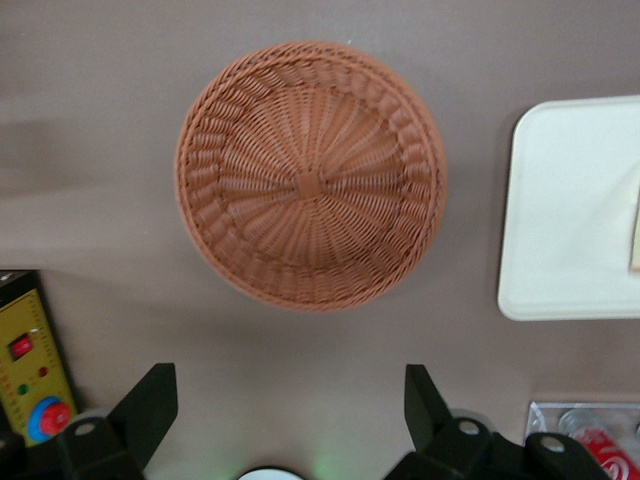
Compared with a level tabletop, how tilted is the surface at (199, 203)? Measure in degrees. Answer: 61
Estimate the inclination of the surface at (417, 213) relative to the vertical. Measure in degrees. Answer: 30
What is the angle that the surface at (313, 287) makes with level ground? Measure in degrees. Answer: 55
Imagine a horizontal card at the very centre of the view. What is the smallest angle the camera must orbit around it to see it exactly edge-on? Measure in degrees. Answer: 69
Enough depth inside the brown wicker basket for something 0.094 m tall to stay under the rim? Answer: No.
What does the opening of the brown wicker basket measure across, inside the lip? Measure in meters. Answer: 0.272
